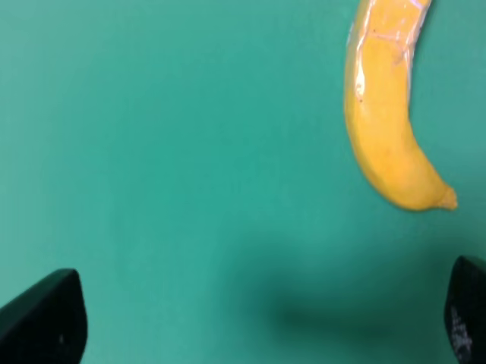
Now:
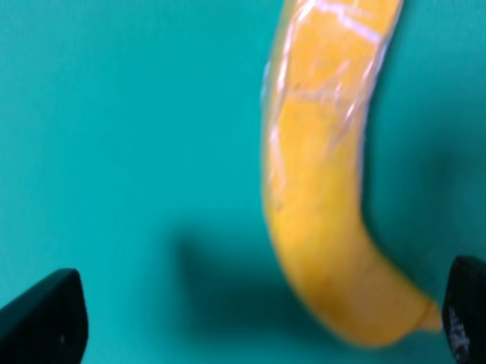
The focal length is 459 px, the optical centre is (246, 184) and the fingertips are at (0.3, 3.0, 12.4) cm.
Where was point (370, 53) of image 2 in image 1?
[417, 15]
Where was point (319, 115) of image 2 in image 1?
[386, 48]
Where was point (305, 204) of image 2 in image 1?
[376, 100]
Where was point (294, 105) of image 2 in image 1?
[371, 41]
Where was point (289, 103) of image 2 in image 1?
[369, 40]
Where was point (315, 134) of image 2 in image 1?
[383, 59]
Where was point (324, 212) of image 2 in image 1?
[387, 105]
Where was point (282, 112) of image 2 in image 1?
[364, 44]
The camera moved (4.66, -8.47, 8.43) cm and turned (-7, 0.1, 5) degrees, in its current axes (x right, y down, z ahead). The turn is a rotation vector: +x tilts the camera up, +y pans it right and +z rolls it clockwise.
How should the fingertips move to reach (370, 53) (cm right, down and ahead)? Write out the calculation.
Same point in image 1: (417, 15)
Lens distortion: small
Corrected for the turn = (417, 15) rotated by (7, -0.1, -5) degrees = (407, -67)
Parallax in y = -67 − 53 = -120 px
Pixels from centre = -67 − 184 = -251 px
Depth = (focal length × move down − pixels from centre × move ahead) ÷ parallax = (459 × (-8.47) − (-251) × 8.43) ÷ (-120) = (-3887.73 − (-2115.93)) ÷ (-120) = -1771.8 ÷ (-120) = 14.8 cm
Right of the camera = (x − centre x) × depth ÷ focal length = (370 − 246) × 14.8 ÷ 459 = 4.0 cm
Down from the camera = (y − centre y) × depth ÷ focal length = (53 − 184) × 14.8 ÷ 459 = -4.2 cm
Offset = (right, down, depth) − fingertips = (4.0, -4.2, 14.8) − (0.3, 3.0, 12.4) = (3.7, -7.2, 2.4) cm
Between the fingers? no
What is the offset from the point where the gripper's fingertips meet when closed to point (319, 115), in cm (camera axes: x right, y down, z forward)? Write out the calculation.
Same point in image 1: (386, 48)
Lens distortion: small
Corrected for the turn = (386, 48) rotated by (7, -0.1, -5) degrees = (376, -28)
Parallax in y = -28 − 115 = -143 px
Pixels from centre = -28 − 184 = -212 px
Depth = (focal length × move down − pixels from centre × move ahead) ÷ parallax = (459 × (-8.47) − (-212) × 8.43) ÷ (-143) = (-3887.73 − (-1787.16)) ÷ (-143) = -2100.57 ÷ (-143) = 14.7 cm
Right of the camera = (x − centre x) × depth ÷ focal length = (319 − 246) × 14.7 ÷ 459 = 2.3 cm
Down from the camera = (y − centre y) × depth ÷ focal length = (115 − 184) × 14.7 ÷ 459 = -2.2 cm
Offset = (right, down, depth) − fingertips = (2.3, -2.2, 14.7) − (0.3, 3.0, 12.4) = (2.0, -5.2, 2.3) cm
Between the fingers? no
